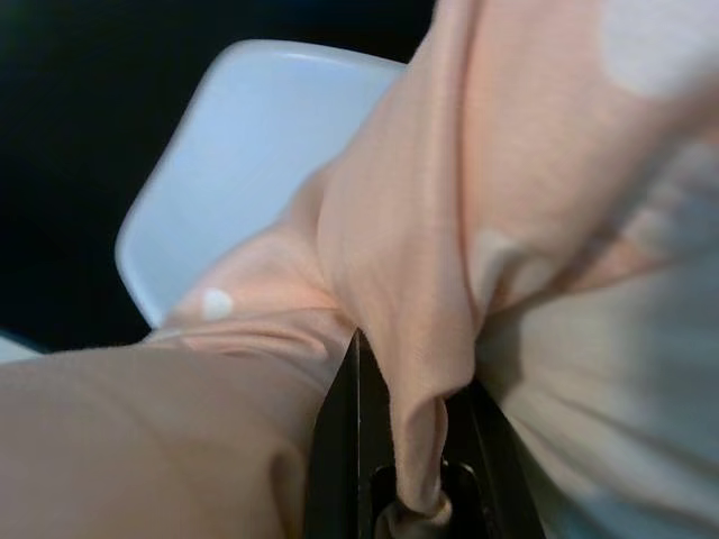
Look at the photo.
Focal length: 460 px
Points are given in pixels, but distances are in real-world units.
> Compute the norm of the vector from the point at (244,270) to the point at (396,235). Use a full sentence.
The Euclidean distance from the point at (244,270) to the point at (396,235) measures 2.9 inches.
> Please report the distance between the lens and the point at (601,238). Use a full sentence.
The point at (601,238) sits 2.5 inches from the camera.
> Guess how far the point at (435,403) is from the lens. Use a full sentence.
Judging by eye, the point at (435,403) is 2.6 inches from the camera.
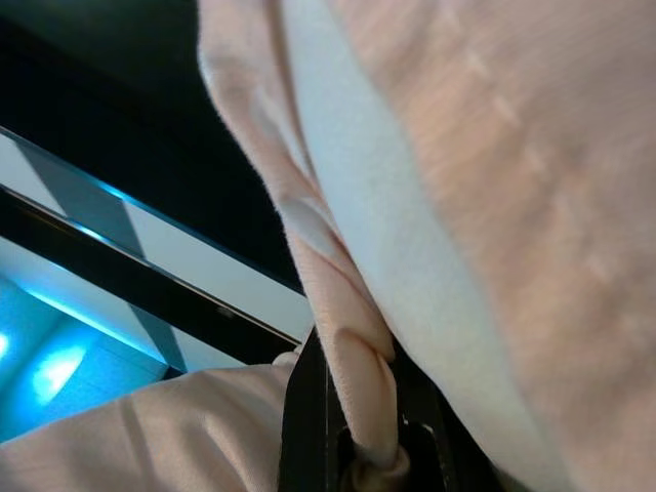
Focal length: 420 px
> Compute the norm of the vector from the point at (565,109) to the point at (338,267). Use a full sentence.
The Euclidean distance from the point at (565,109) to the point at (338,267) measures 1.5 inches.
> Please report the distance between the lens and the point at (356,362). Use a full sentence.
The point at (356,362) sits 2.4 inches from the camera.
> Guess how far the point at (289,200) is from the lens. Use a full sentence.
Judging by eye, the point at (289,200) is 2.5 inches from the camera.
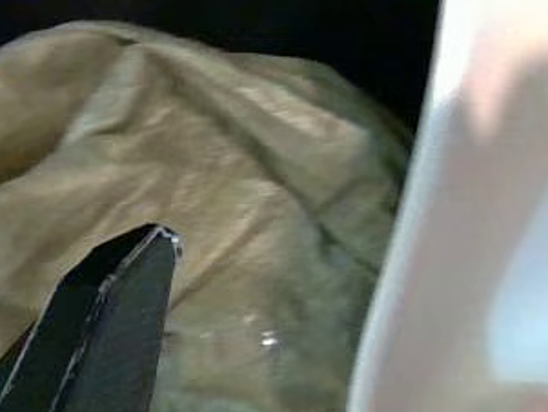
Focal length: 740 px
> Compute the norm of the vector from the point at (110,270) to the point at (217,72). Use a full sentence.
The Euclidean distance from the point at (110,270) to the point at (217,72) measures 16.1 inches.
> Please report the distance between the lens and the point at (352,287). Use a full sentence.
The point at (352,287) sits 21.7 inches from the camera.
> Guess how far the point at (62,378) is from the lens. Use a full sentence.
Judging by eye, the point at (62,378) is 3.1 inches from the camera.
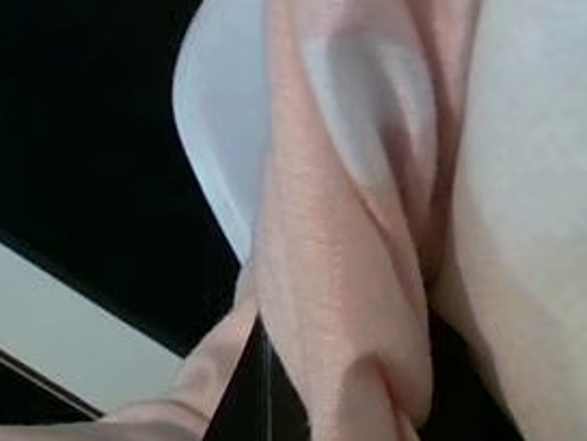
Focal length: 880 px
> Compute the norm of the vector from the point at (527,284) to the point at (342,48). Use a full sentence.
The Euclidean distance from the point at (527,284) to the point at (342,48) measures 0.9 inches.
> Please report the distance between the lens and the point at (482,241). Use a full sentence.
The point at (482,241) sits 2.7 inches from the camera.
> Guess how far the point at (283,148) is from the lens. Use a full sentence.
Judging by eye, the point at (283,148) is 2.6 inches from the camera.
